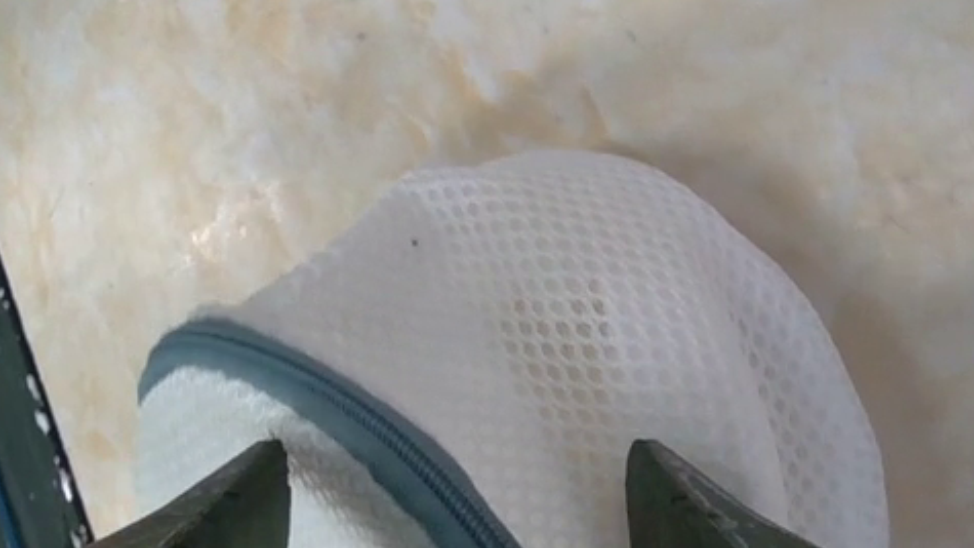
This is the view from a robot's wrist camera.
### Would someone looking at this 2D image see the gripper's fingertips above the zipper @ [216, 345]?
No.

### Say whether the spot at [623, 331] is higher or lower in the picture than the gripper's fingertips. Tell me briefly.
In the picture, the spot at [623, 331] appears higher than the gripper's fingertips.

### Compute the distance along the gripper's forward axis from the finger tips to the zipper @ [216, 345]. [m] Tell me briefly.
Measured along the approach axis, the fingertips are short of the zipper @ [216, 345] by 0.022 m.

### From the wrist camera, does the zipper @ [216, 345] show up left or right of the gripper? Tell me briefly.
With respect to the fingers, the zipper @ [216, 345] is located on the left.

